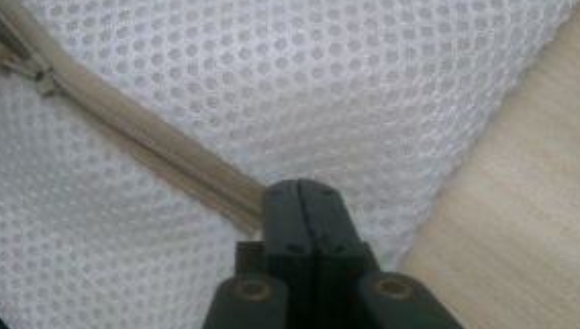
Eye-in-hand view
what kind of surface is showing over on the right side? a light wood-look surface
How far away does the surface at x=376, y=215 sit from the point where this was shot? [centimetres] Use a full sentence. From where the picture was taken, the surface at x=376, y=215 is about 10.5 centimetres away.
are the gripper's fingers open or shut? shut
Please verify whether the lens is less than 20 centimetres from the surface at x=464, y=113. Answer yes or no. Yes.
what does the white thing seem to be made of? mesh fabric
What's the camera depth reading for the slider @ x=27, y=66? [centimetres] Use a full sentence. In this image, the depth of the slider @ x=27, y=66 is roughly 12.2 centimetres.
